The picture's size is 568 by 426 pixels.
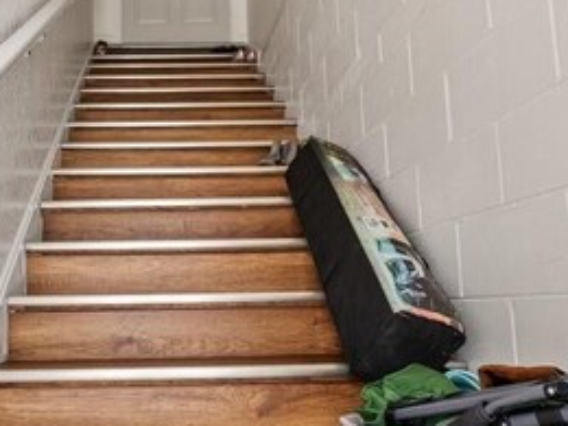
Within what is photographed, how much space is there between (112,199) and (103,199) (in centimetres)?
4

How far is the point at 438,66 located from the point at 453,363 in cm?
67

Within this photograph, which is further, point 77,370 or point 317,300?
point 317,300

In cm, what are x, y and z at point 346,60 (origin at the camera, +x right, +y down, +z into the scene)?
(19, -51, 224)

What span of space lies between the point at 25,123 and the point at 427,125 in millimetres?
1174

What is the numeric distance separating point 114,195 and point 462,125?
128cm

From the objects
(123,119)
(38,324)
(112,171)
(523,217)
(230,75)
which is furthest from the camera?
(230,75)

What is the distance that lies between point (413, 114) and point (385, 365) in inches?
25.7

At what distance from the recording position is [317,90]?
8.55ft

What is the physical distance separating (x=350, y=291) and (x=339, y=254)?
5.2 inches

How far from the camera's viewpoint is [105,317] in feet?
5.34

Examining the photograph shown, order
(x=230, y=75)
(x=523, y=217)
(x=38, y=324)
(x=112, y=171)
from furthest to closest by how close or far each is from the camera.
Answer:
(x=230, y=75) → (x=112, y=171) → (x=38, y=324) → (x=523, y=217)

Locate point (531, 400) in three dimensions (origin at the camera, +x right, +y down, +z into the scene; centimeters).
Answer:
(30, 24, 85)

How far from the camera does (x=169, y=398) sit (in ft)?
4.54

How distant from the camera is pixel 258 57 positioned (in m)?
4.11

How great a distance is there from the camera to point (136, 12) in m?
5.01

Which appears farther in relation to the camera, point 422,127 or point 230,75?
point 230,75

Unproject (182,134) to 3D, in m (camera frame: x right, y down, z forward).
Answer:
(-0.46, -0.34, 2.78)

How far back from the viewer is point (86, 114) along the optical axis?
2.97 metres

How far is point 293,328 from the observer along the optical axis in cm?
170

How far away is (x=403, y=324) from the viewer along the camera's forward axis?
54.3 inches

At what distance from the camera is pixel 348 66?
221cm

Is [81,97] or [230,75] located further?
[230,75]
